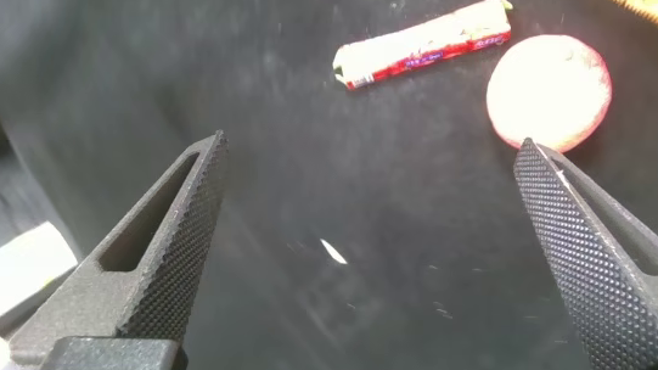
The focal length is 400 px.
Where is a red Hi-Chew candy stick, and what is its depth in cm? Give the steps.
Location: (473, 28)
Endpoints: (334, 73), (506, 16)
Size in pixels = √((506 - 334)² + (73 - 16)²) = 181 px
Physical size ≈ 13.7 cm
Depth = focal length · physical size / size in pixels = 400 · 13.7 / 181 = 30.3 cm
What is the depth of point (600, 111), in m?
0.218
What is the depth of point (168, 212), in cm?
9.1
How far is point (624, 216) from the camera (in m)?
0.092
